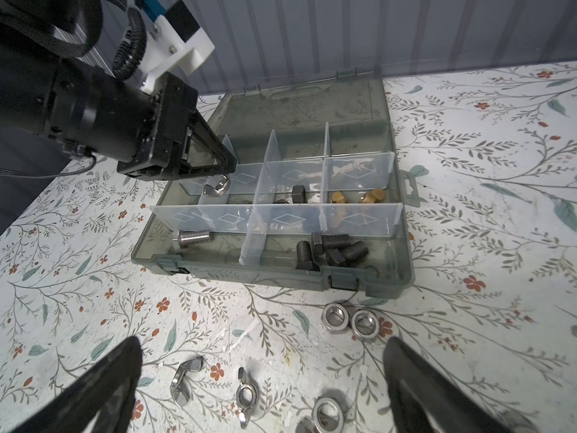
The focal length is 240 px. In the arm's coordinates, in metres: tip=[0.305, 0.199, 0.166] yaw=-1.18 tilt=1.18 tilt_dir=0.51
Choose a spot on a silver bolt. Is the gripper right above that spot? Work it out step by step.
Silver bolt: pixel (183, 238)
Spot straight below the gripper: (309, 392)
Gap right in the picture: about -0.144 m
Gap up in the picture: about 0.161 m
Picture right, in the arm's axes = (cos(yaw), sin(yaw)) = (cos(-1.18), sin(-1.18)) = (0.381, -0.925)
Picture up, in the arm's axes = (-sin(yaw), cos(yaw)) = (0.925, 0.381)
Move = gap right * picture right + gap up * picture up = -0.144 * (0.381, -0.925) + 0.161 * (0.925, 0.381) = (0.094, 0.195) m
New position = tip + move = (0.305, 0.199) + (0.094, 0.195) = (0.399, 0.394) m
Distance to move = sqrt(0.094^2 + 0.195^2) = 0.216 m
Lined up (within 0.02 m)? 0.216 >= 0.02, so no
